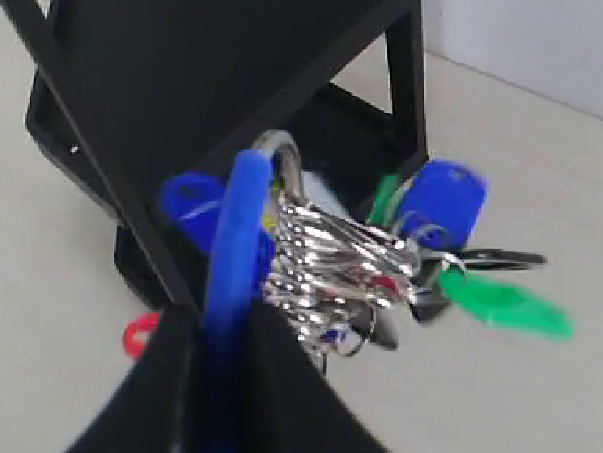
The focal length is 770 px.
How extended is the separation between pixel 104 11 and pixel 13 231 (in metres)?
0.234

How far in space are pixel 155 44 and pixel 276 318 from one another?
0.359m

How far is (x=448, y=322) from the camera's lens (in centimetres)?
52.0

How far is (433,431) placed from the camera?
482mm

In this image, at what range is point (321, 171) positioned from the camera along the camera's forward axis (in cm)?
58.6

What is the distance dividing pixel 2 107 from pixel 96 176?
365 mm

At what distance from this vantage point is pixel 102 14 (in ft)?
1.532

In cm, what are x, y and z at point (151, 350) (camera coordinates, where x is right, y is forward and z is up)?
(-1.9, 10.0, -1.6)

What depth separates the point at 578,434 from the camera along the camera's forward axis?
0.469 m

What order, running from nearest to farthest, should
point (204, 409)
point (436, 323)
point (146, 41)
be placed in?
point (204, 409) < point (146, 41) < point (436, 323)

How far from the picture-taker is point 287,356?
0.330 feet

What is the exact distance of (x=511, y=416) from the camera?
1.578ft

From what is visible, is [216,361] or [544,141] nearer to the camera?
[216,361]

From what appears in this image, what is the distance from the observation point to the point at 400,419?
1.605 ft

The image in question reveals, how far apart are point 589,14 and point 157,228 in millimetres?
323

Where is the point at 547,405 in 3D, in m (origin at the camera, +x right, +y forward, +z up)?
(0.141, 0.482, -0.103)

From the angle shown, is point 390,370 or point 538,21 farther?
point 538,21

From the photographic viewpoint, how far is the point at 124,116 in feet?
1.348

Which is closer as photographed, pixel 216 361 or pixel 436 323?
pixel 216 361

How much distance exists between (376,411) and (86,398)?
0.632ft

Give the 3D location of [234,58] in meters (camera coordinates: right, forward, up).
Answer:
(-0.037, 0.422, 0.093)

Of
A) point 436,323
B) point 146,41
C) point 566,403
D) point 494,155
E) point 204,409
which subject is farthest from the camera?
point 494,155

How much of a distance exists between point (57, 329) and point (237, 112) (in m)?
0.256
